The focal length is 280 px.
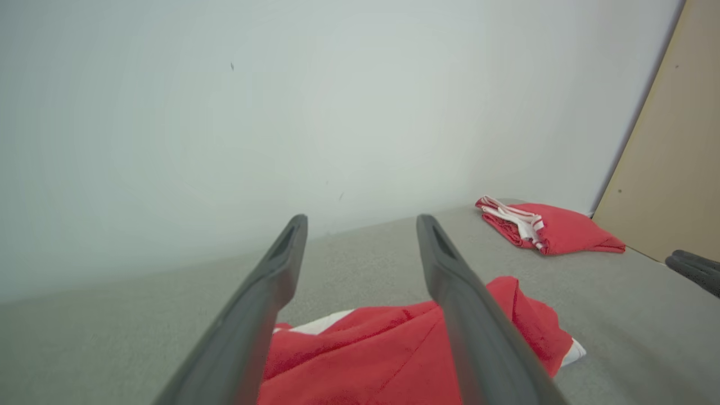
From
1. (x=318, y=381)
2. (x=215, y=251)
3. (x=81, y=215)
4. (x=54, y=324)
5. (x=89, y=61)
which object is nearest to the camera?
(x=318, y=381)

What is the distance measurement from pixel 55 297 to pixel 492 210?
63.5 cm

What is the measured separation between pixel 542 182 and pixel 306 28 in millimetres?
866

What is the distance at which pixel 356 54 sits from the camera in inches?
18.79

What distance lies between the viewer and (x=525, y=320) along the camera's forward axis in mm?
224

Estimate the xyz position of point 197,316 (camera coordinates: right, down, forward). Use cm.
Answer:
(-16.0, 12.2, 27.2)

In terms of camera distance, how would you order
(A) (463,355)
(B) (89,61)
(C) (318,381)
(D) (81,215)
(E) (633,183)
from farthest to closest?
(E) (633,183)
(D) (81,215)
(B) (89,61)
(C) (318,381)
(A) (463,355)

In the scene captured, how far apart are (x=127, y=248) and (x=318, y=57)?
0.435m

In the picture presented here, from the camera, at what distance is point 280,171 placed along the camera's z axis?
1.629ft

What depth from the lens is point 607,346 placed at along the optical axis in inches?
10.46

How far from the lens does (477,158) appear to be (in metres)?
0.717

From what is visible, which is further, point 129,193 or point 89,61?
point 129,193

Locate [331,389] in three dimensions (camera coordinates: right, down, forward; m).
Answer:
(-0.016, 0.117, 0.163)

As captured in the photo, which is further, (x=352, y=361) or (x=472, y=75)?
(x=472, y=75)

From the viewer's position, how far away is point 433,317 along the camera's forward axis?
0.623 ft

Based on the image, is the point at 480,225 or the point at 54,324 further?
the point at 480,225

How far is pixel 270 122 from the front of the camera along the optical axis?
457 millimetres

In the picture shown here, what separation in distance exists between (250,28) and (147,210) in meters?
0.316

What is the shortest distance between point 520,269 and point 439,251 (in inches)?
13.67

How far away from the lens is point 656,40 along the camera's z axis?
2.984ft

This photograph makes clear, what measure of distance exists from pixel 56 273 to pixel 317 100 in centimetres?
48.7

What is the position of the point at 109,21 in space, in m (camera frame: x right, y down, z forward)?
(-0.308, -0.215, 0.324)

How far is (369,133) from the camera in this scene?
54.9 cm
